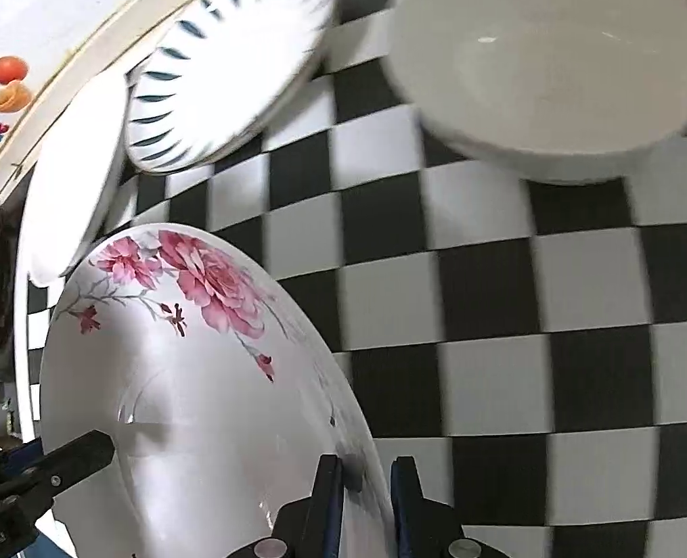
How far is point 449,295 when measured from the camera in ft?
0.545

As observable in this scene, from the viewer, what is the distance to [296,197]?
212mm

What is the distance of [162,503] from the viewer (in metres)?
0.166

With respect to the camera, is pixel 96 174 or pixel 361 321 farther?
pixel 96 174

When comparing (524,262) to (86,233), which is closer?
(524,262)

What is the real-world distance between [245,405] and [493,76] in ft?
0.585

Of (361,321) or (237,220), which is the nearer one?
(361,321)

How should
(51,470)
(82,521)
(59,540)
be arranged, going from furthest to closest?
(59,540) → (82,521) → (51,470)

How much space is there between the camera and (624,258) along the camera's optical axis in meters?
0.134

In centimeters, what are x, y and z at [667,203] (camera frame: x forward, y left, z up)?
(12.8, -12.6, 3.8)

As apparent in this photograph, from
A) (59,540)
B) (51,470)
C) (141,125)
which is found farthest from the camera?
(59,540)

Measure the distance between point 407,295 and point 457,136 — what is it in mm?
76

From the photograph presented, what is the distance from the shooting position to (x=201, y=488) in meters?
0.155

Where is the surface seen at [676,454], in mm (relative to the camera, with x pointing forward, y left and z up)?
(110, -126, -59)

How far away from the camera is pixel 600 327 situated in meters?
0.135

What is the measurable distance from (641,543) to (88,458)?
245mm

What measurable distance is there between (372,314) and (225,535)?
11.5 cm

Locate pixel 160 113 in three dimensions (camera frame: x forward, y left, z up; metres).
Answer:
(0.277, 0.136, 0.130)

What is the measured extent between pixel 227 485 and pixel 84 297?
103 mm

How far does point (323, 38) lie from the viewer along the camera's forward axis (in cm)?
19.7

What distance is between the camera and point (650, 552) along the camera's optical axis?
0.342ft

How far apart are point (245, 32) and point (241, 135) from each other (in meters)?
0.125

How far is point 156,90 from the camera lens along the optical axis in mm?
279
